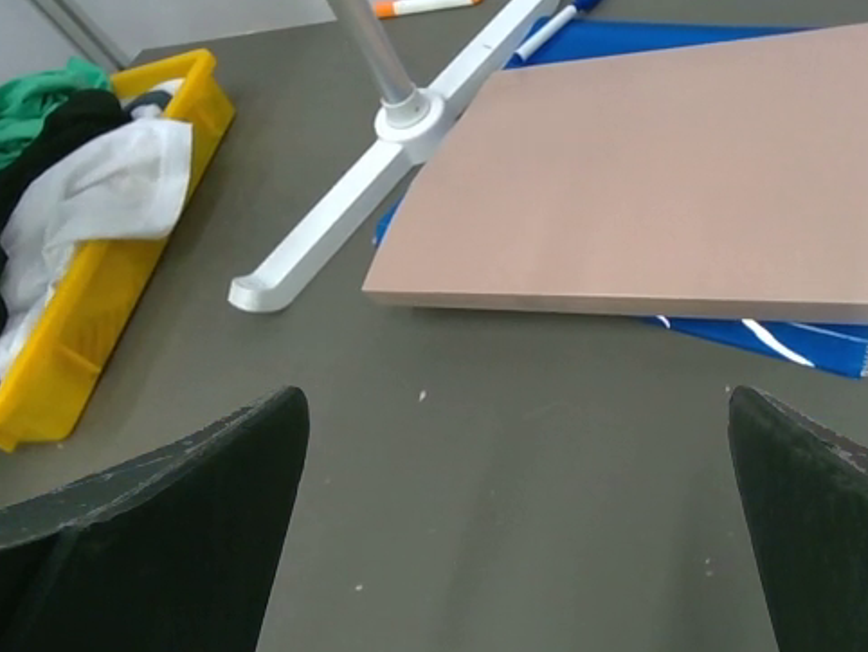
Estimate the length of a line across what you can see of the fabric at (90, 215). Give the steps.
True size ≈ 17.7 cm
Edge pixels: (1, 294), (189, 129)
Size in pixels = √((189 − 1)² + (294 − 129)²) = 250 px
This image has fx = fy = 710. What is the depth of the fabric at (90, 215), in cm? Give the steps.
Depth = focal length × true size / size in pixels = 710 × 17.7 / 250 = 50.3 cm
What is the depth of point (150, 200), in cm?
53.2
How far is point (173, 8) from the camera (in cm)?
78.2
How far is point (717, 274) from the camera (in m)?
0.344
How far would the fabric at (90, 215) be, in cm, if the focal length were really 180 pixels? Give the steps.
Depth = focal length × true size / size in pixels = 180 × 17.7 / 250 = 12.7 cm
